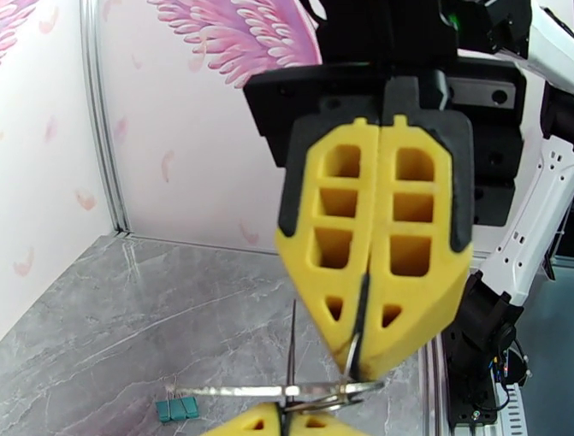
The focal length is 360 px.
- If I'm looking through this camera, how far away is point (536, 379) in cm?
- 38.3 cm
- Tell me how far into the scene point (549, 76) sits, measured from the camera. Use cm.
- 20.9 cm
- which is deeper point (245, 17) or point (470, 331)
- point (245, 17)
